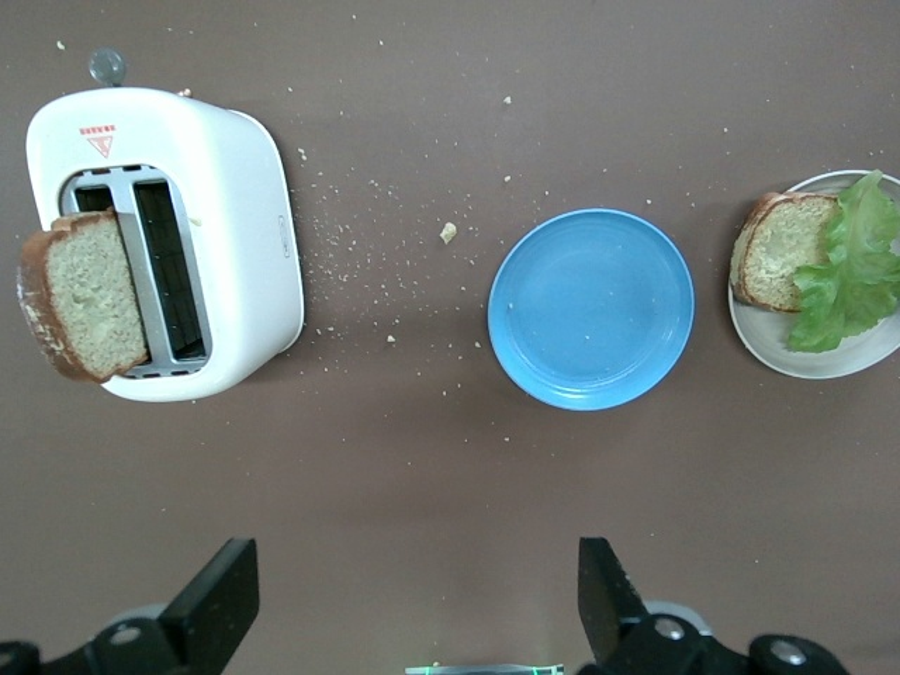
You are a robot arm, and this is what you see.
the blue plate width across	0.197 m
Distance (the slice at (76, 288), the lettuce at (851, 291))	0.612 m
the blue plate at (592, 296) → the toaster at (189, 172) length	0.365 m
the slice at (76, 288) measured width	0.076 m
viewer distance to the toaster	0.365 m
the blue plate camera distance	0.536 m
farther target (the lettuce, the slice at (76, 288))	The lettuce
